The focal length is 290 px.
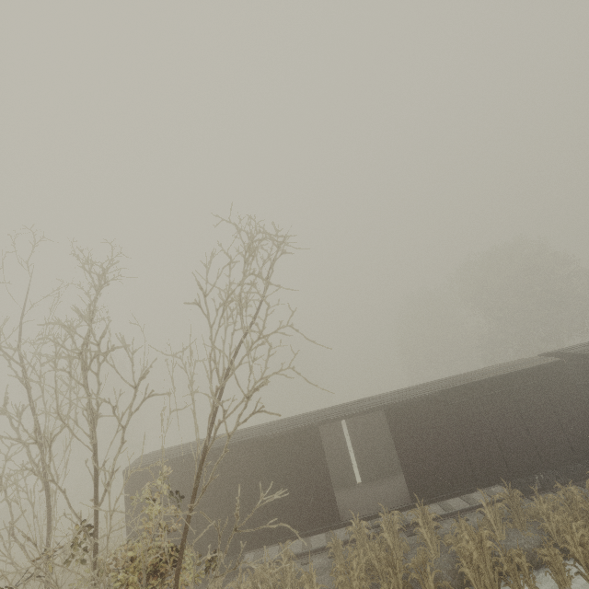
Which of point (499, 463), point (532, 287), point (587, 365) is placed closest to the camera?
point (499, 463)

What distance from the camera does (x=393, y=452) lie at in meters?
14.6

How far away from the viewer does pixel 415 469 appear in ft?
37.2

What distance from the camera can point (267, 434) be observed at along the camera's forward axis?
11.8 m

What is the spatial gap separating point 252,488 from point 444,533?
23.5 feet

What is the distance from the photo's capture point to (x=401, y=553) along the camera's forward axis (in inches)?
399

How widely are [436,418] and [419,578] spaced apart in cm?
510

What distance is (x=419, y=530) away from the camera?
1037 centimetres

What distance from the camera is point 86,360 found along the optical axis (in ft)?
18.8

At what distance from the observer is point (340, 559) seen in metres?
10.4

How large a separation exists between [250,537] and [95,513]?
7.90 meters

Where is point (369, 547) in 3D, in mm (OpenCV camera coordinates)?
(2541, 8558, 9977)

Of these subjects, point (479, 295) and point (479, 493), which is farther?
point (479, 295)

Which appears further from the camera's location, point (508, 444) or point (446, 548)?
point (508, 444)

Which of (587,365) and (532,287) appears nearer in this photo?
(587,365)

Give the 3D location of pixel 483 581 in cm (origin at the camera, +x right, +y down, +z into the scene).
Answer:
(552, 837, 860)

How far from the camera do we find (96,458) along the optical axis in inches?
219

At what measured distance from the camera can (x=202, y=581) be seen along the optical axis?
11383 mm

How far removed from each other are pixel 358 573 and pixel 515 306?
114ft

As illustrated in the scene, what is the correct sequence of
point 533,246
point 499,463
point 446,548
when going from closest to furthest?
1. point 446,548
2. point 499,463
3. point 533,246
